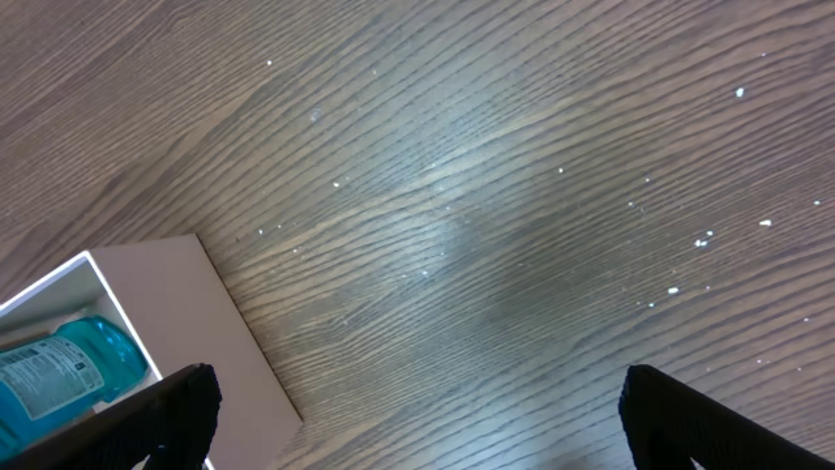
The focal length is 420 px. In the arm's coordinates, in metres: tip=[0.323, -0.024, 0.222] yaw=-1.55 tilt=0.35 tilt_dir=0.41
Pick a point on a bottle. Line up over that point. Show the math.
Bottle: at (76, 367)
Going straight down, the gripper lands at: (457, 248)
Gap right in the image ≈ -0.294 m
Gap up in the image ≈ -0.093 m
Image right, in the arm's axes = (cos(yaw), sin(yaw)) = (cos(-1.55), sin(-1.55)) = (0.021, -1.000)
Image up, in the arm's axes = (-sin(yaw), cos(yaw)) = (1.000, 0.021)
Move = gap right × image right + gap up × image up = -0.294 × (0.021, -1.000) + (-0.093) × (1.000, 0.021) = (-0.099, 0.292) m
Goal = tip + move = (0.323, -0.024) + (-0.099, 0.292) = (0.224, 0.268) m
Length of the move = √((-0.099)² + 0.292²) = 0.308 m
Lined up before the move (within 0.02 m)? 0.308 ≥ 0.02, so no
